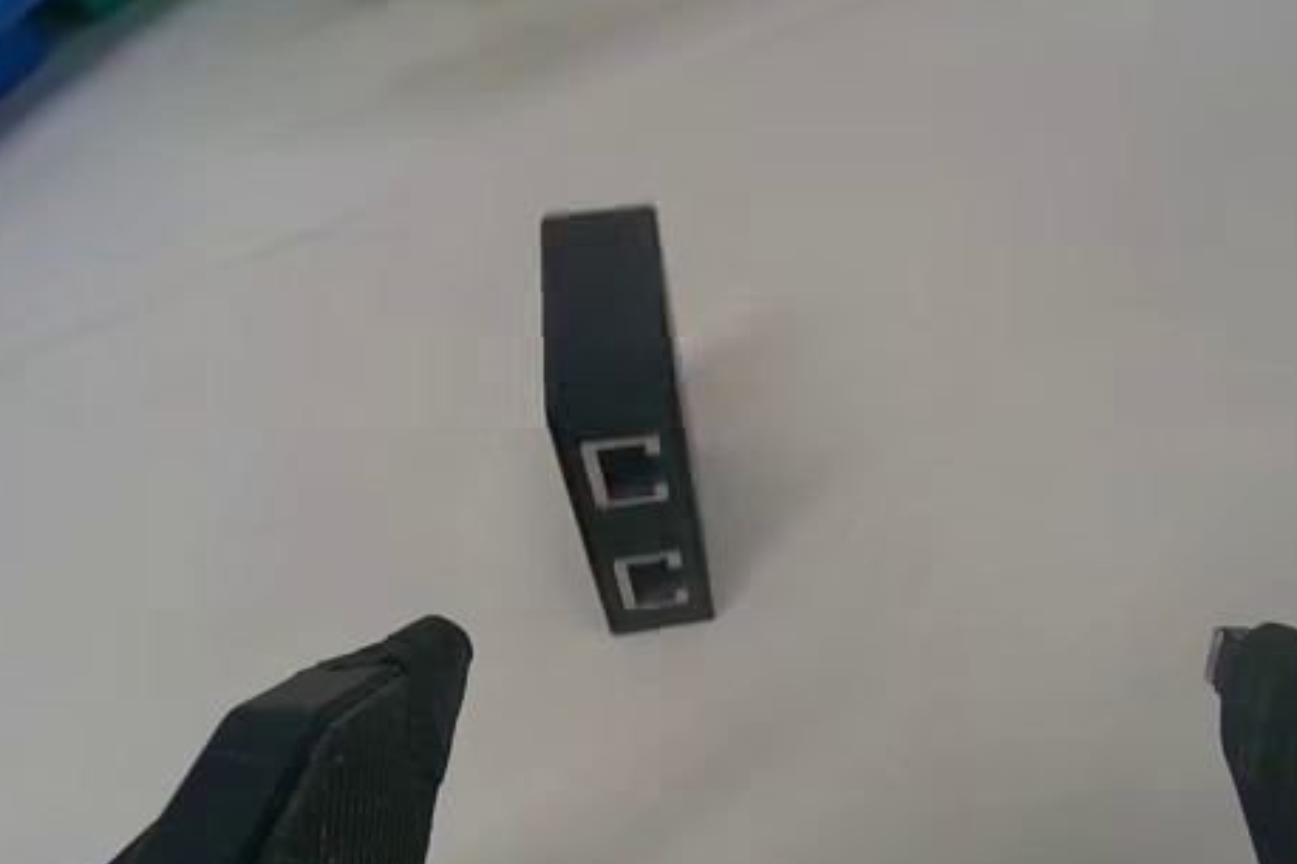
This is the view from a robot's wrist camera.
[request] wondering how long the small black box located at x=610, y=338 is
Report lengths in inches. Just the number.
[reply] 2.8
[request] In the real world, how wide is the small black box located at x=610, y=338? Report lengths in inches. Just the number.
[reply] 0.8
[request] The small black box located at x=610, y=338 is how far from the camera? Report lengths in inches. Just the number.
[reply] 6.6
